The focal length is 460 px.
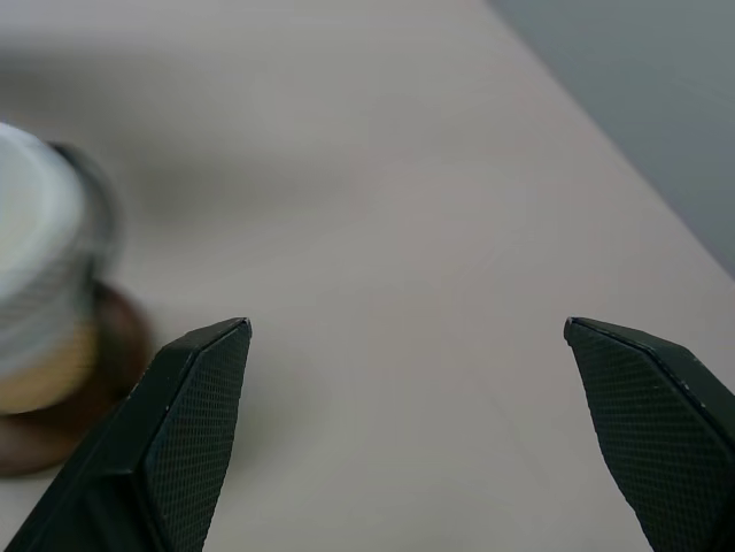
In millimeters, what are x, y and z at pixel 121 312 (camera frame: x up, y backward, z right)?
(-19, -243, -130)

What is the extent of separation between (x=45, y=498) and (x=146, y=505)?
11 mm

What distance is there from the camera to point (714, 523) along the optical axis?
63 millimetres

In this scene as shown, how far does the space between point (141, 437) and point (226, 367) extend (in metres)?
0.028

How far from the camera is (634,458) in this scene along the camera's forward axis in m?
0.077

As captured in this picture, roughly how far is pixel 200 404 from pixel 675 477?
74 millimetres

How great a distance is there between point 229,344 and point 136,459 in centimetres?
3.3

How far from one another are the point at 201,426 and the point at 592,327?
7.8 cm

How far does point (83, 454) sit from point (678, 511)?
8.5cm

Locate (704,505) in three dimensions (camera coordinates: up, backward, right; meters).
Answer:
(-0.032, -0.062, 0.048)

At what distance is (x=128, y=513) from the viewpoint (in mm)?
57

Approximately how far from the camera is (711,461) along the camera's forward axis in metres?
0.061

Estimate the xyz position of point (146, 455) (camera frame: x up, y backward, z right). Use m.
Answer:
(-0.023, -0.057, -0.027)

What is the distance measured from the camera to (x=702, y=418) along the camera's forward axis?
0.063 meters

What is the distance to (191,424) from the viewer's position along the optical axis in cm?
6.9

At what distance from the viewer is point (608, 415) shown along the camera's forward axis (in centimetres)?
8.6

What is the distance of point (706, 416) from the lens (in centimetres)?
6.2

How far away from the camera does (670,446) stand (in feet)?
0.225
